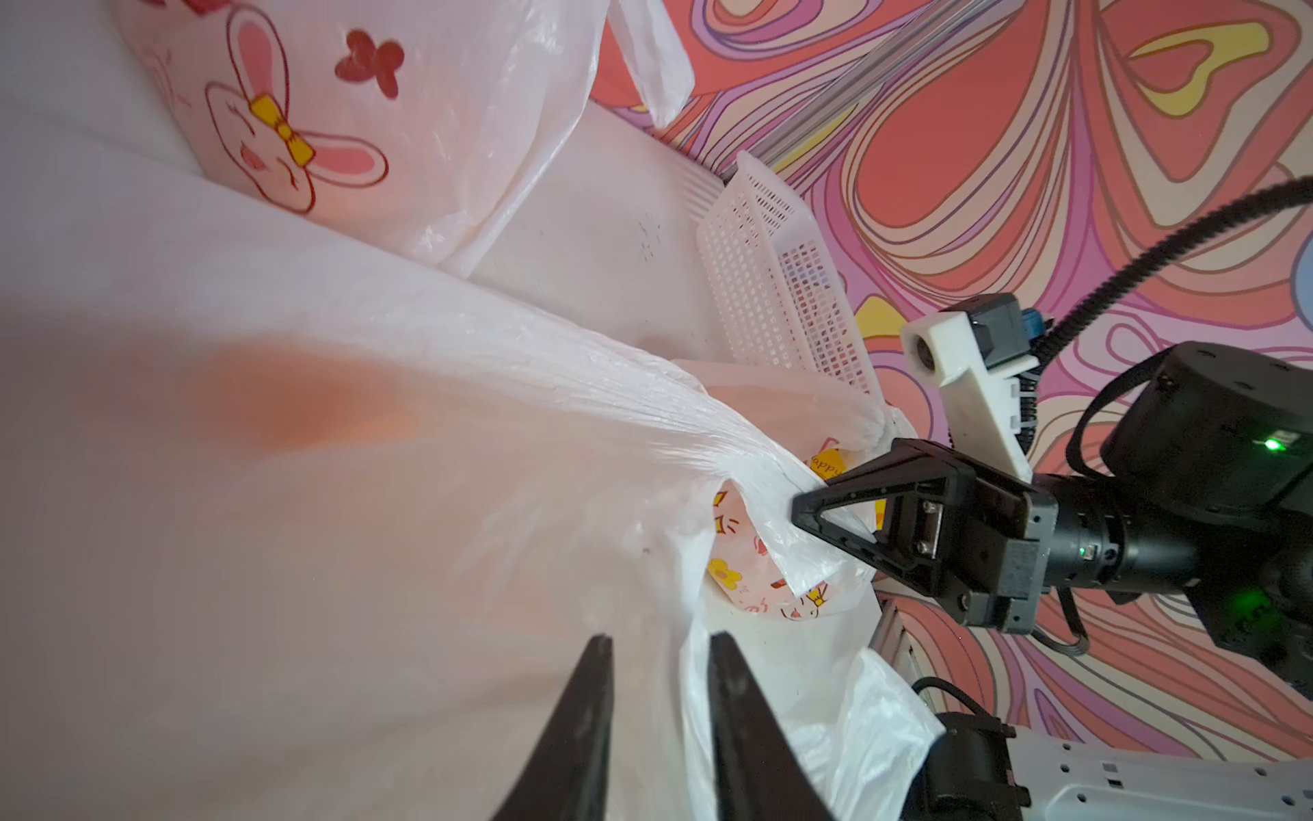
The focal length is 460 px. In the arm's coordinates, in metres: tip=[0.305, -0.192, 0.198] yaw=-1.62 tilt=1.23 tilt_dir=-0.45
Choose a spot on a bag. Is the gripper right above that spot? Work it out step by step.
Bag: at (390, 118)
Spot straight below the gripper: (343, 696)
Gap right in the image ≈ -0.082 m (measured parallel to the ground, though from here the point appears right of the landing spot)
Gap up in the image ≈ 0.200 m
Image right, in the arm's axes = (cos(yaw), sin(yaw)) = (cos(-1.62), sin(-1.62)) = (-0.049, -0.999)
Image up, in the arm's axes = (-sin(yaw), cos(yaw)) = (0.999, -0.049)
Move = gap right × image right + gap up × image up = -0.082 × (-0.049, -0.999) + 0.200 × (0.999, -0.049) = (0.204, 0.072) m
Goal = tip + move = (0.305, -0.192) + (0.204, 0.072) = (0.509, -0.120) m
Distance to move = √(0.204² + 0.072²) = 0.216 m
Lined up (within 0.02 m)? 0.216 ≥ 0.02, so no
